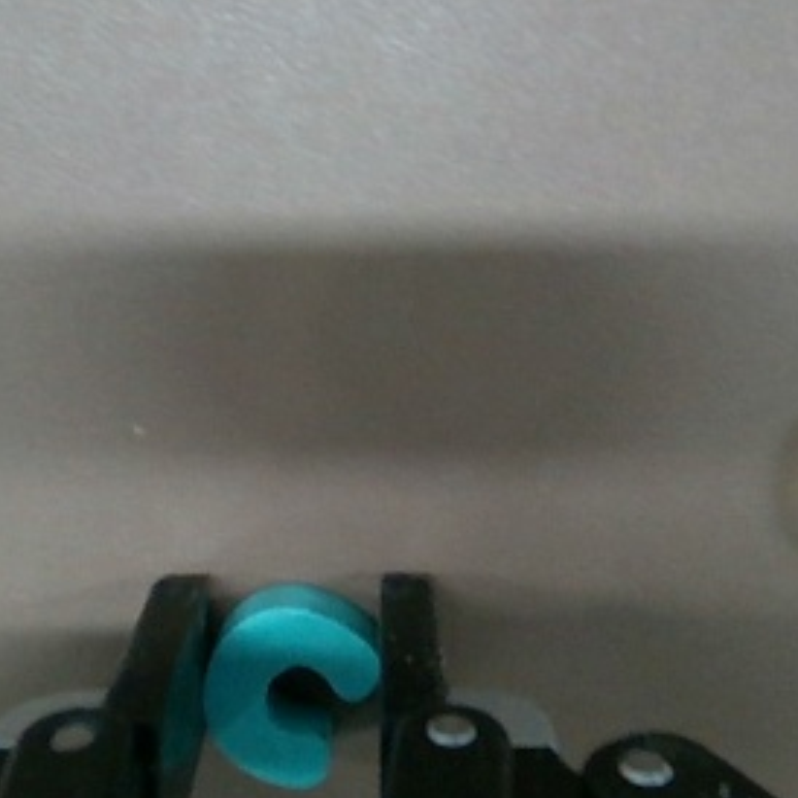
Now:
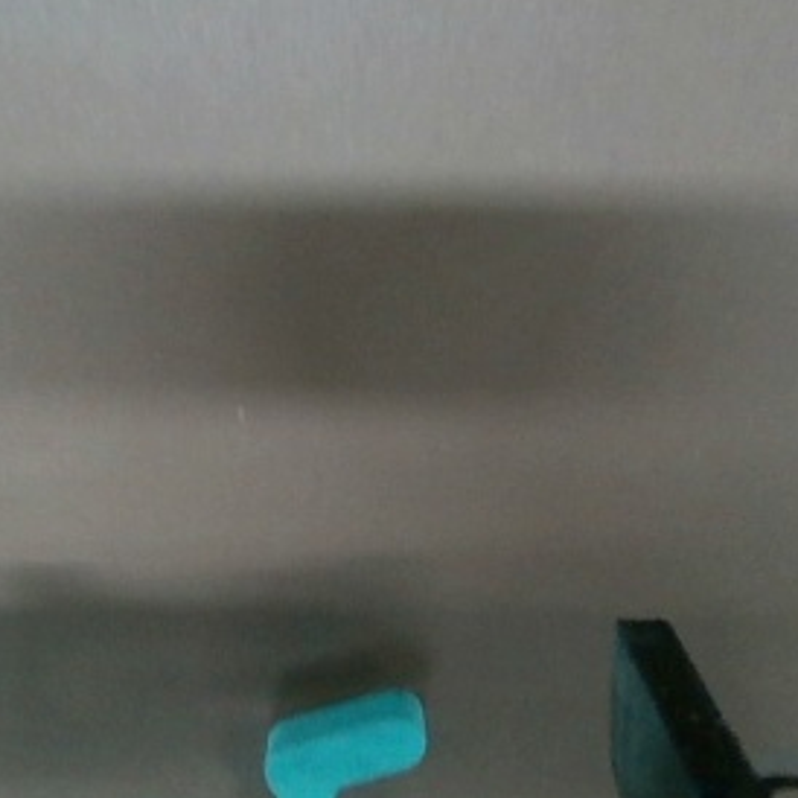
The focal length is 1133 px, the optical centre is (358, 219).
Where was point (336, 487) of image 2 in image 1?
out of view
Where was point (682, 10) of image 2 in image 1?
out of view
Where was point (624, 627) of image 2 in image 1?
on the gripper
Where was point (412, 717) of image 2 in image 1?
out of view
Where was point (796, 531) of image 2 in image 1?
out of view
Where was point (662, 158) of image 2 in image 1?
out of view
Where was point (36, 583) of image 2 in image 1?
out of view
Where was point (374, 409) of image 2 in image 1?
out of view
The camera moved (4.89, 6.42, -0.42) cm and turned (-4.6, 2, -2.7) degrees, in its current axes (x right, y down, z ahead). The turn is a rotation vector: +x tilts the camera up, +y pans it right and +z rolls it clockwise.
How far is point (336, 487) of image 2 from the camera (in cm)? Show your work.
Match in image 1: out of view, so can't triangulate
Depth ≈ 17.4 cm
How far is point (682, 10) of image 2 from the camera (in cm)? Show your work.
Match in image 1: out of view, so can't triangulate
Depth ≈ 16.5 cm
